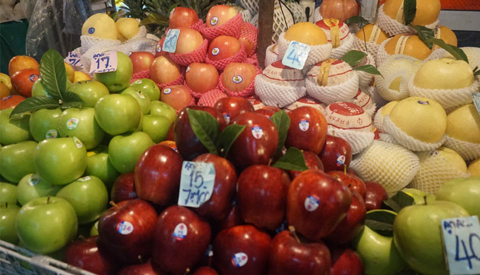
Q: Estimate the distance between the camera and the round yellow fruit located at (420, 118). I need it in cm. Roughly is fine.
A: It's roughly 67 centimetres from the lens.
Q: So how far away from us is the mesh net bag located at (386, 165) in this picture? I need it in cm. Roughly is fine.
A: The mesh net bag located at (386, 165) sits about 68 centimetres away.
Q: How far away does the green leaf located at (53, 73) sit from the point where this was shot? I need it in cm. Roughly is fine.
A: 65 centimetres, roughly.
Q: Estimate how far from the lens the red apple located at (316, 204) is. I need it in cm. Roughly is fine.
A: Depth: 44 centimetres.
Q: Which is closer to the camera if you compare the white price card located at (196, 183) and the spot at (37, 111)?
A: The nearer one is the white price card located at (196, 183).
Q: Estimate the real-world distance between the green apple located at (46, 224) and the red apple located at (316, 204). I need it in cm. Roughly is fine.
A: ~33 centimetres
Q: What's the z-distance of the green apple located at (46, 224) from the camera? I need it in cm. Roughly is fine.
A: Roughly 50 centimetres from the viewpoint.
